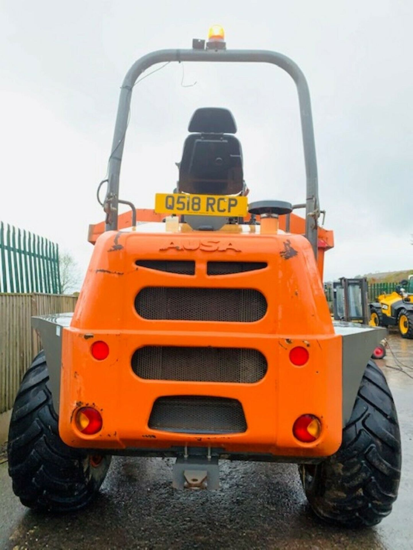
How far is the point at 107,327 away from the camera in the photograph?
244 cm

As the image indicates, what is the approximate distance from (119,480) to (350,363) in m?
2.14

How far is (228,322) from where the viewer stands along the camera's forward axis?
2492 millimetres

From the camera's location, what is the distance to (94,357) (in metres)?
2.41

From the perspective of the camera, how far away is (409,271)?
3922 centimetres

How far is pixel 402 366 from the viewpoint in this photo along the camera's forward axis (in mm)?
11164

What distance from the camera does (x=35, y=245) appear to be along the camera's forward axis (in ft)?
22.9

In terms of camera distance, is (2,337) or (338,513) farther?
(2,337)

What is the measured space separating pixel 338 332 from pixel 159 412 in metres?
1.07

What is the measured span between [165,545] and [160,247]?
5.51ft

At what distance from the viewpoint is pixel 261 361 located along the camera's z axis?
247 cm

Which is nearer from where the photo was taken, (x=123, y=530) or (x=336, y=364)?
(x=336, y=364)

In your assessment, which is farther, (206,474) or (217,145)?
(217,145)

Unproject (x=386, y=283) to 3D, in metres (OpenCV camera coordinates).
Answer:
(11.41, 0.52, 31.77)

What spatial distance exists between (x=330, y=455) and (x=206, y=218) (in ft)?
5.32

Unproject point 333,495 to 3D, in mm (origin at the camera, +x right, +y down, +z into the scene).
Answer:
(725, 1256, 2854)

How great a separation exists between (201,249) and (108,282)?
0.49 meters

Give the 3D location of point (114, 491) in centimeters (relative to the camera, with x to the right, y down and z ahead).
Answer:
(-65, 154, 356)

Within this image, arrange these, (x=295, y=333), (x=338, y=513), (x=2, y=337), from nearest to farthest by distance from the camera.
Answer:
(x=295, y=333) < (x=338, y=513) < (x=2, y=337)

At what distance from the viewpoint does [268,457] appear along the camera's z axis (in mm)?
2527

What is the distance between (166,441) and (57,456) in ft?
2.67

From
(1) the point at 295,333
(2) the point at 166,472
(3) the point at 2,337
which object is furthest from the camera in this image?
(3) the point at 2,337

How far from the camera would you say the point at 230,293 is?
8.38 feet
